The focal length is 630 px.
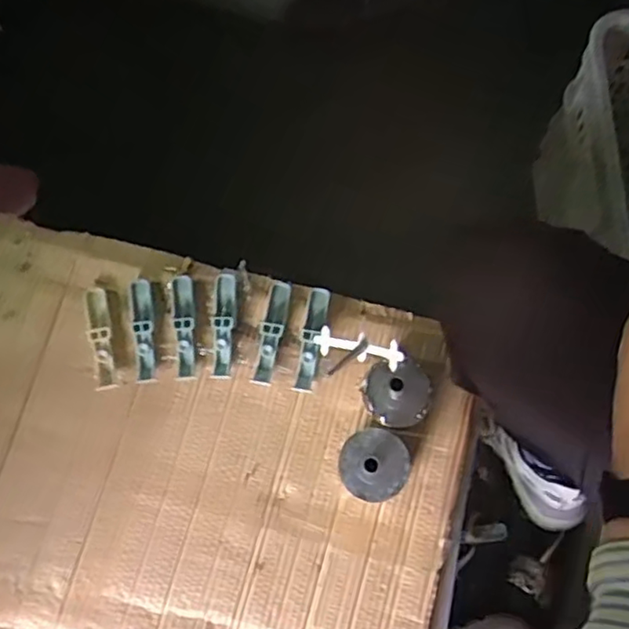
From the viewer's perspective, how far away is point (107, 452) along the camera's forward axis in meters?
0.616

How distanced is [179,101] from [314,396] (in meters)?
0.528

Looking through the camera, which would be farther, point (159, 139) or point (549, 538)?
point (159, 139)

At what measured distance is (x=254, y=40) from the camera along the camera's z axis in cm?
140.0

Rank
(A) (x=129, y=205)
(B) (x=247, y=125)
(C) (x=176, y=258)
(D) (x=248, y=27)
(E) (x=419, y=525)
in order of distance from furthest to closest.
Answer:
(D) (x=248, y=27) → (A) (x=129, y=205) → (B) (x=247, y=125) → (C) (x=176, y=258) → (E) (x=419, y=525)

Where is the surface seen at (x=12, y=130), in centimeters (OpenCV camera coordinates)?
(-45.5, -27.8, 98.5)

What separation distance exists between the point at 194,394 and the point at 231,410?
3.9cm

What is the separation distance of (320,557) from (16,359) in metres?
0.353

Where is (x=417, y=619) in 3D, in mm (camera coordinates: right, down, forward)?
(92, 272, 558)

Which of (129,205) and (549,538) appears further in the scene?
(129,205)

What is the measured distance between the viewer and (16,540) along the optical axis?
60.6 cm

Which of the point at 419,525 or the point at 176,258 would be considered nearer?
the point at 419,525

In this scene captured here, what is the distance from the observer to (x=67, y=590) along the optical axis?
1.945 feet

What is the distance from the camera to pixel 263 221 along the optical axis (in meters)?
1.070

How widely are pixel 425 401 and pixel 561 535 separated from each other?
41.4 centimetres

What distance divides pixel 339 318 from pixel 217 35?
102.6 cm

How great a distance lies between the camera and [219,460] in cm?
60.5

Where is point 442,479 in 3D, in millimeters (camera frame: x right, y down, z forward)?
(120, 155, 584)

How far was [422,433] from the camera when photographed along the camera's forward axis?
592mm

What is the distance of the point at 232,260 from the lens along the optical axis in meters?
1.127

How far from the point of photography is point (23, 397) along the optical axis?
24.79 inches

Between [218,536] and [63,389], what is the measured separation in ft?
0.682

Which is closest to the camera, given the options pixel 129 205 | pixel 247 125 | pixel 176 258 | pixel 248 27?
pixel 176 258
